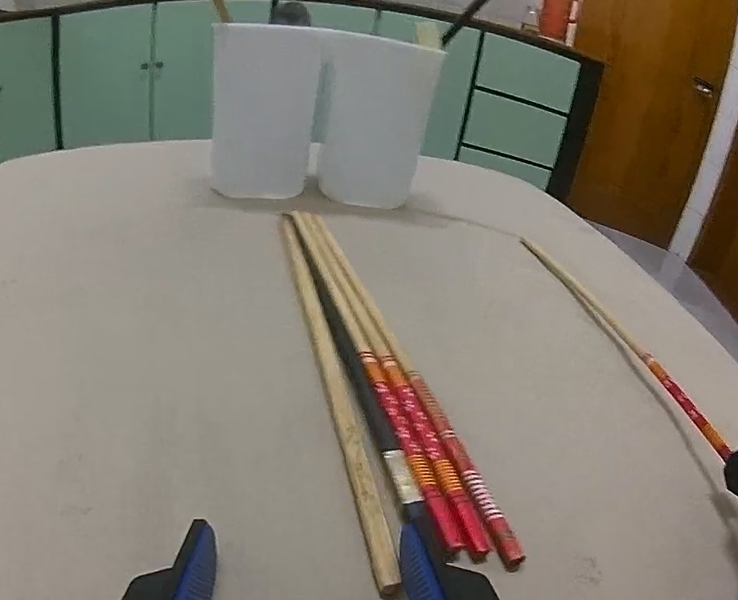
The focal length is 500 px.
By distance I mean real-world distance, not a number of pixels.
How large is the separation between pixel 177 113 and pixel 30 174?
1637 mm

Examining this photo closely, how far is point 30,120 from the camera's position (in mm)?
1568

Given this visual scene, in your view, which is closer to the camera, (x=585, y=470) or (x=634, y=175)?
(x=585, y=470)

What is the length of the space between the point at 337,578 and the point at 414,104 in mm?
293

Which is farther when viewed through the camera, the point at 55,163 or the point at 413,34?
the point at 413,34

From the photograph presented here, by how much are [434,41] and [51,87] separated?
2.078 metres

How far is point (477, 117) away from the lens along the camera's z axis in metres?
1.735

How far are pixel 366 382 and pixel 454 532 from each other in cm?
6.7

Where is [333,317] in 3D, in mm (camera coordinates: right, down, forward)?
(-15, 7, 213)

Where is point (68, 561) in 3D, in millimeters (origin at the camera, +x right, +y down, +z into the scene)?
(-79, 66, 98)

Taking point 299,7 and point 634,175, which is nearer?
point 299,7

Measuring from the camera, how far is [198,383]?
16.8cm

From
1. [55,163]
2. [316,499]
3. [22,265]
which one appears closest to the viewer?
[316,499]

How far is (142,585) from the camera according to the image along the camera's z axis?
76 millimetres

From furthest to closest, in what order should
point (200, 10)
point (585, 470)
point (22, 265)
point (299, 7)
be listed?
1. point (200, 10)
2. point (299, 7)
3. point (22, 265)
4. point (585, 470)

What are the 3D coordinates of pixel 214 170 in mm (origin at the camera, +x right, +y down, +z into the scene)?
(-105, -95, 328)

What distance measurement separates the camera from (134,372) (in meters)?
0.166

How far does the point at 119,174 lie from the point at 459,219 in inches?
10.52

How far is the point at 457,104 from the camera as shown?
67.71 inches

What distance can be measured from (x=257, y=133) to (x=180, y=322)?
0.163m

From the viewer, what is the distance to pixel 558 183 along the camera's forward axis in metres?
1.829

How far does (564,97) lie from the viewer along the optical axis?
5.422 ft

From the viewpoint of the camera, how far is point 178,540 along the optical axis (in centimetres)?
11.3
